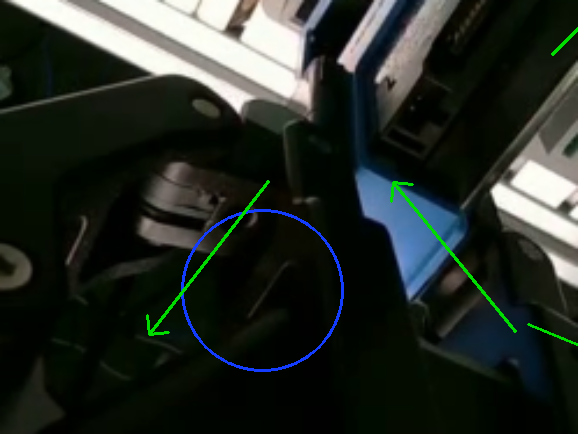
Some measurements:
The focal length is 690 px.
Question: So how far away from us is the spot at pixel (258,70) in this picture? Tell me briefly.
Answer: Approximately 33.8cm.

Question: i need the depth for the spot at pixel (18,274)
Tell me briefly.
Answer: The spot at pixel (18,274) sits about 7.0cm away.

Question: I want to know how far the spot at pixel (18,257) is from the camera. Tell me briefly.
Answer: I'd estimate 7.2cm.

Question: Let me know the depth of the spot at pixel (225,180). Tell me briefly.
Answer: Maybe 10.7cm.

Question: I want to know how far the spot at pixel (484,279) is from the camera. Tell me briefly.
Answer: I'd estimate 12.3cm.

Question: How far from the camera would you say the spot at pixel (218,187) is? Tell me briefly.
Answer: About 10.7cm from the camera.

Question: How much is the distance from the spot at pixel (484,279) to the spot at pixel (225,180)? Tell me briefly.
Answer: They're about 5.1cm apart.

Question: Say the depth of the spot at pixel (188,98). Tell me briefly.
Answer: Roughly 11.0cm from the viewpoint.

